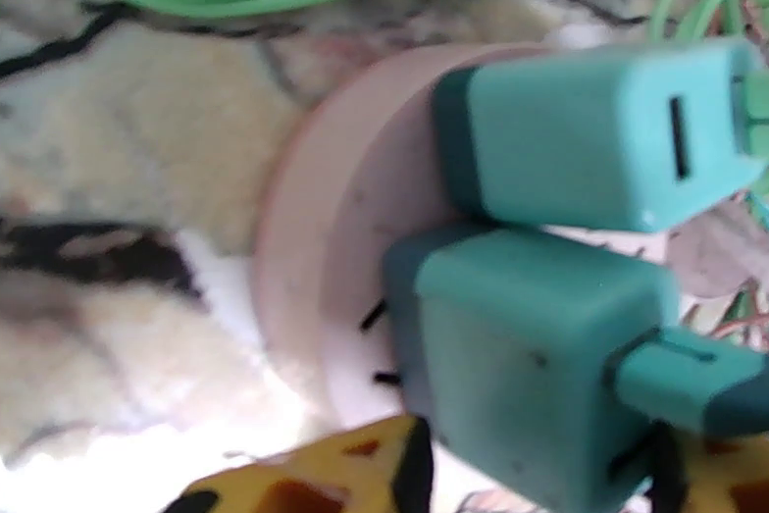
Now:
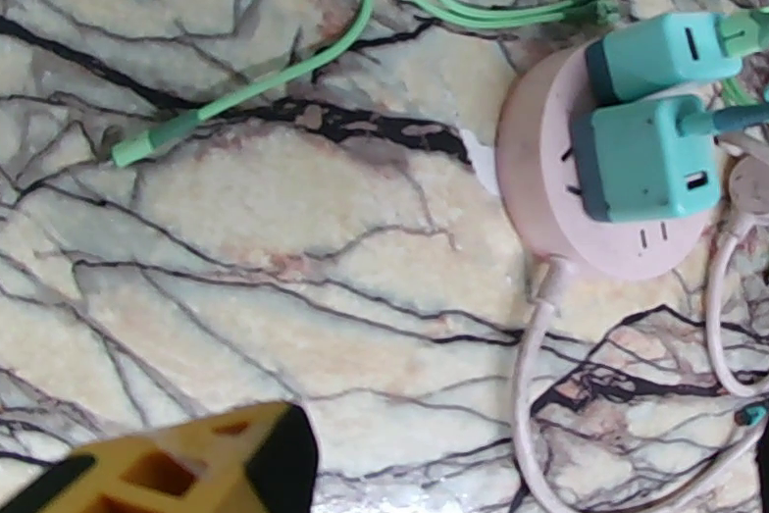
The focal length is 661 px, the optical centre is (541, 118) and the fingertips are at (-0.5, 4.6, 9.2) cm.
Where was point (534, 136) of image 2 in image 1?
[313, 275]
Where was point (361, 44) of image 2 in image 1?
out of view
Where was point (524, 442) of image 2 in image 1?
out of view
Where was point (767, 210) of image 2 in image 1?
[715, 293]
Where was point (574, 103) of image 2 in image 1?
[397, 210]
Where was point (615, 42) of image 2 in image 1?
[497, 104]
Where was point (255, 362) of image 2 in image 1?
out of view
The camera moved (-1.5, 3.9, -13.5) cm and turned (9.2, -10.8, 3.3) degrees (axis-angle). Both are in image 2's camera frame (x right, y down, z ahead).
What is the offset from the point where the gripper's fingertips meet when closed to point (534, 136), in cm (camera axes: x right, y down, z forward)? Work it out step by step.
In image 1: (313, 275)
Lens distortion: small
Corrected for the turn = (313, 275) rotated by (-9.2, 10.8, -3.3) degrees = (450, 392)
Parallax in y = 392 - 136 = 256 px
Pixels from centre = 392 - 118 = 274 px
Depth = (focal length * move down - pixels from centre * move ahead) / parallax = (661 * 3.9 - 274 * (-13.5)) / 256 = (2577.9 - (-3699)) / 256 = 6276.9 / 256 = 24.5 cm
Right of the camera = (x - centre x) * depth / focal length = (534 - 541) * 24.5 / 661 = -0.3 cm
Down from the camera = (y - centre y) * depth / focal length = (136 - 118) * 24.5 / 661 = 0.7 cm
Offset = (right, down, depth) - fingertips = (-0.3, 0.7, 24.5) - (-0.5, 4.6, 9.2) = (0.2, -3.9, 15.3) cm
Between the fingers? no
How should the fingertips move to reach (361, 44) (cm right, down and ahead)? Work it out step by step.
In image 1: out of view, so can't triangulate
Depth by eye: about 22.9 cm
Right of the camera: about -6.4 cm
Down from the camera: about -2.6 cm
Offset = (right, down, depth) - fingertips = (-6.4, -2.6, 22.9) - (-0.5, 4.6, 9.2) = (-5.9, -7.2, 13.7) cm
Between the fingers? no
